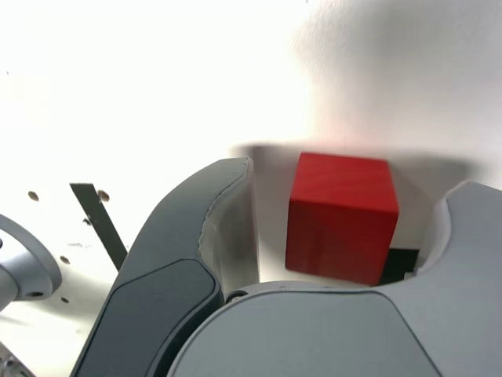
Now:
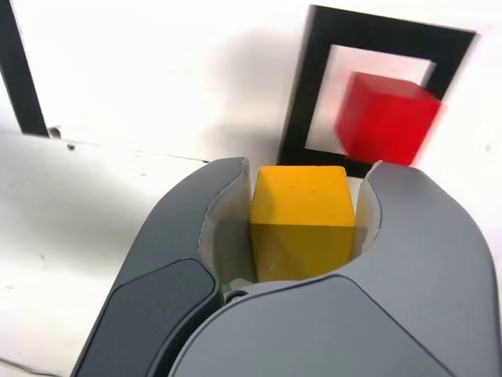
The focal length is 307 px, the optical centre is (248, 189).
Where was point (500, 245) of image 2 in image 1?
out of view
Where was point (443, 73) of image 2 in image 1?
out of view
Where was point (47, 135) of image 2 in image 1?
hidden
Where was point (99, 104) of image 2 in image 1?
hidden
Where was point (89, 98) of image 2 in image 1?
hidden
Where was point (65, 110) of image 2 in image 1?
hidden
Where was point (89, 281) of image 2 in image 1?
out of view
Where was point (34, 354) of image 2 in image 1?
out of view
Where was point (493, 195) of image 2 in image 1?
out of view
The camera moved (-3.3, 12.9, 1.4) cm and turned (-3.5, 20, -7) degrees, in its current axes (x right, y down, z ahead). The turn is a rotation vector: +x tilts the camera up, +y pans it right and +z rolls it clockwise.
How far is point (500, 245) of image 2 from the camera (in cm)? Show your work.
In image 1: out of view, so can't triangulate
Depth by eye ≈ 26.6 cm
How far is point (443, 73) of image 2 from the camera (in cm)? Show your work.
In image 1: out of view, so can't triangulate
Depth by eye ≈ 18.8 cm
